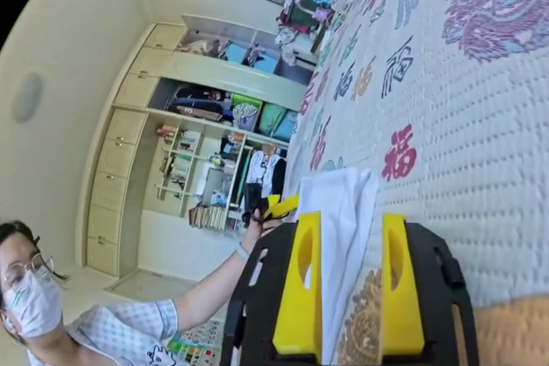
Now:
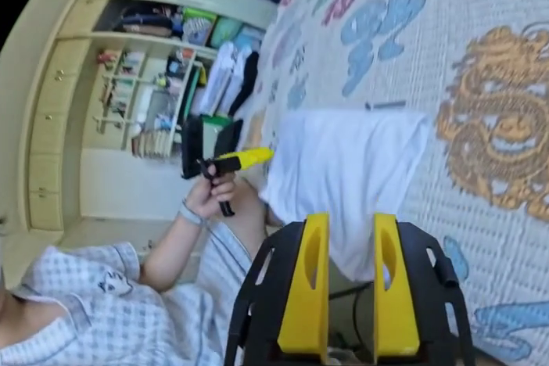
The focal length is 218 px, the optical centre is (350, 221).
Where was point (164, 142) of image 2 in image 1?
[219, 217]
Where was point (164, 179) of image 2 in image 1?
[218, 247]
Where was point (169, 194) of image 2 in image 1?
[221, 260]
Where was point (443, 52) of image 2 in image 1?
[354, 272]
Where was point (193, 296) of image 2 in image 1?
out of view
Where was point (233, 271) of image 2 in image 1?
out of view
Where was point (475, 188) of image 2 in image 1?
out of view
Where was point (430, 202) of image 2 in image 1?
out of view
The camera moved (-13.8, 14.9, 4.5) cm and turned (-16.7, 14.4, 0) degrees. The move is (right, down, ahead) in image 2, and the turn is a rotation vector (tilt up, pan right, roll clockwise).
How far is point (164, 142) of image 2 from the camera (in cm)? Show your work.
Same point in image 1: (219, 217)
Lens distortion: too large to triangulate
Depth by eye ≈ 165.9 cm
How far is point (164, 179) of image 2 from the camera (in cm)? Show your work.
Same point in image 1: (218, 247)
Lens distortion: too large to triangulate
Depth by eye ≈ 201.8 cm
